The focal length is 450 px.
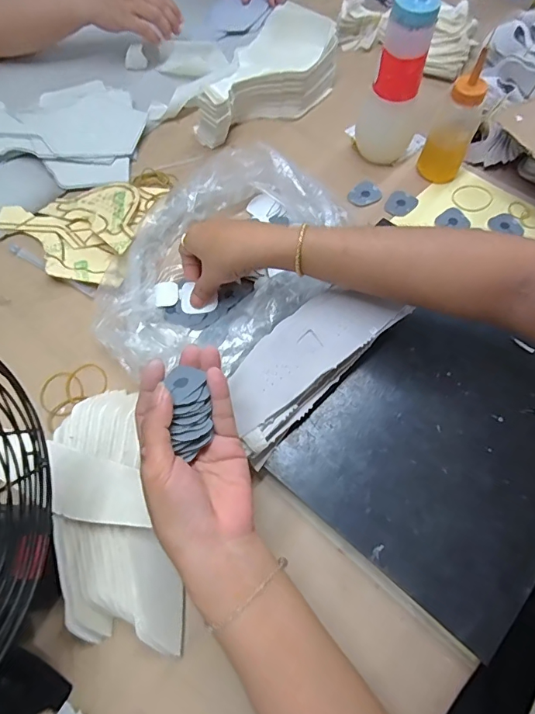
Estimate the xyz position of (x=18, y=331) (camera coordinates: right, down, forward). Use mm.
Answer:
(-264, -27, 481)

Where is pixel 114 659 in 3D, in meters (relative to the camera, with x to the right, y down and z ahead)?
(-0.119, 0.234, 0.351)

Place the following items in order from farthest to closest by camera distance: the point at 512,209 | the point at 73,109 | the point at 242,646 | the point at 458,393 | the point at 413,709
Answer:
the point at 73,109
the point at 512,209
the point at 458,393
the point at 413,709
the point at 242,646

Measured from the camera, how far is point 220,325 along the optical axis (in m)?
0.454

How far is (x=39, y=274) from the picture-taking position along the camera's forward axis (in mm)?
514

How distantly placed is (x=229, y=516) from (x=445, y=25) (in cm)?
74.4

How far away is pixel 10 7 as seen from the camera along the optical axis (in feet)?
2.049

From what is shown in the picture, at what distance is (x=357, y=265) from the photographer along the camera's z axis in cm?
37.1

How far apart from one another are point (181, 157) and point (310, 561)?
20.56 inches

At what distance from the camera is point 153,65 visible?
2.220ft

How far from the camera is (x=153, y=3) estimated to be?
0.616m

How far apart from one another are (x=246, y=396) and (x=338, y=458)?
98 millimetres

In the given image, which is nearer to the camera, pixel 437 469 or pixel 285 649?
pixel 285 649

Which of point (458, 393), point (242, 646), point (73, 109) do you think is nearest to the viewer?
point (242, 646)

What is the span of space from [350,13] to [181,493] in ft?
2.362

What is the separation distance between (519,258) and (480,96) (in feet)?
0.806

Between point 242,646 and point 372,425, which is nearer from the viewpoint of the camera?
point 242,646

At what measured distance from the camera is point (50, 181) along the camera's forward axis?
0.574m

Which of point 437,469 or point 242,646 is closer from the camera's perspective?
point 242,646

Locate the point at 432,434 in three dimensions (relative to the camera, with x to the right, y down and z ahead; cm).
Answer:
(14.7, 6.9, 40.2)

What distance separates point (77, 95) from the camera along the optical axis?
2.064 feet

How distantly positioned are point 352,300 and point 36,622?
38.1 centimetres

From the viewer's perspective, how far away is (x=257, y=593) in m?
0.280
